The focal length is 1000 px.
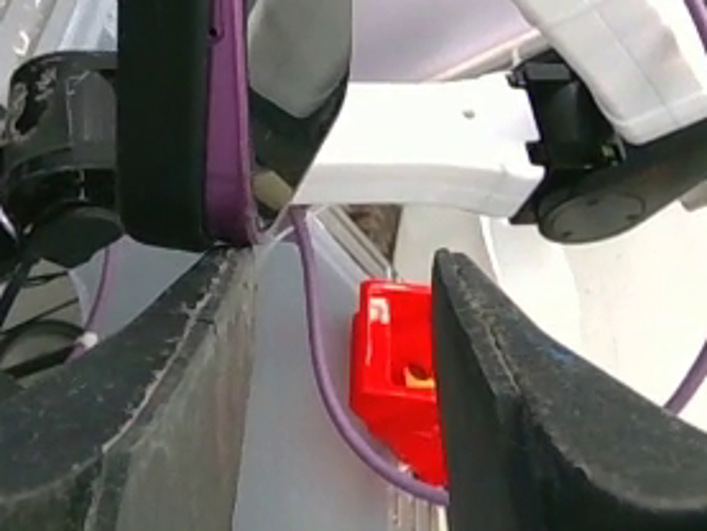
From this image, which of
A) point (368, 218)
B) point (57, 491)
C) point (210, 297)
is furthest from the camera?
point (368, 218)

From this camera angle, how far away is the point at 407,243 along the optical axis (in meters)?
1.143

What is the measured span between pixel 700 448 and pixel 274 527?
65.0cm

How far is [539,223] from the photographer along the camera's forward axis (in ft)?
1.703

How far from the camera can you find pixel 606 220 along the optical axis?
52.2cm

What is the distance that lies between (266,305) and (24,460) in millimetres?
723

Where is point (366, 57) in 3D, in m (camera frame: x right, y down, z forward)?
(0.011, -0.169, 0.799)

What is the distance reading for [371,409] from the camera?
2.777 ft

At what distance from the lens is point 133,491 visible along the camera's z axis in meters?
0.071

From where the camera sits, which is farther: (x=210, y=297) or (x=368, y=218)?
(x=368, y=218)

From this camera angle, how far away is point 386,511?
2.775ft

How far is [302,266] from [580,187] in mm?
393

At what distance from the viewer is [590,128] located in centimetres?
49.6

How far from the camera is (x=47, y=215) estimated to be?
453 millimetres

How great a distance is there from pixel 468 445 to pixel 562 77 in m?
0.430

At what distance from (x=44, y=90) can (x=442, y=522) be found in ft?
1.945

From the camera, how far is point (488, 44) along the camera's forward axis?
78.7cm

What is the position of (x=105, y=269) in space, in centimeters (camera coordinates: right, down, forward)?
(-15.2, 0.1, 61.8)

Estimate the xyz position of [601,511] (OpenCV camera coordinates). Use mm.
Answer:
(13, 13, 55)

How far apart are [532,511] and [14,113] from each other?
1.424 feet

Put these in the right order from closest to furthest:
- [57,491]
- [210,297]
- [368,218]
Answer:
[57,491], [210,297], [368,218]
